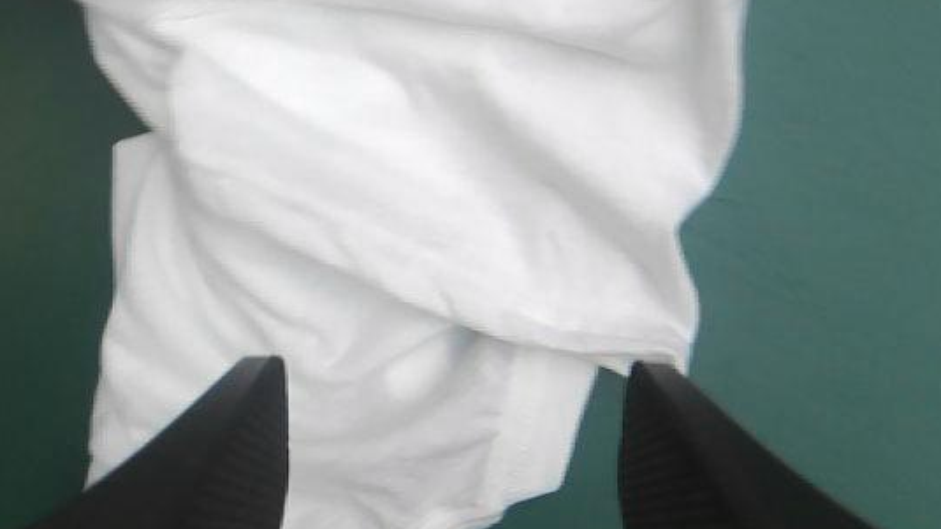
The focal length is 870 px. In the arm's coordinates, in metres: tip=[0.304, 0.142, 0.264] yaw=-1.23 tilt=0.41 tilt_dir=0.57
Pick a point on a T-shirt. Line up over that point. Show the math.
T-shirt: at (412, 127)
Going straight down, the gripper lands at: (495, 310)
Offset right in the image ≈ -0.030 m
Offset up in the image ≈ 0.062 m
Image right, in the arm's axes = (cos(yaw), sin(yaw)) = (cos(-1.23), sin(-1.23)) = (0.334, -0.942)
Image up, in the arm's axes = (-sin(yaw), cos(yaw)) = (0.942, 0.334)
Move = offset right × image right + offset up × image up = -0.030 × (0.334, -0.942) + 0.062 × (0.942, 0.334) = (0.048, 0.049) m
New position = tip + move = (0.304, 0.142) + (0.048, 0.049) = (0.352, 0.191) m
Length of the move = √(0.048² + 0.049²) = 0.069 m
Lined up already (within 0.02 m)? 0.069 ≥ 0.02, so no
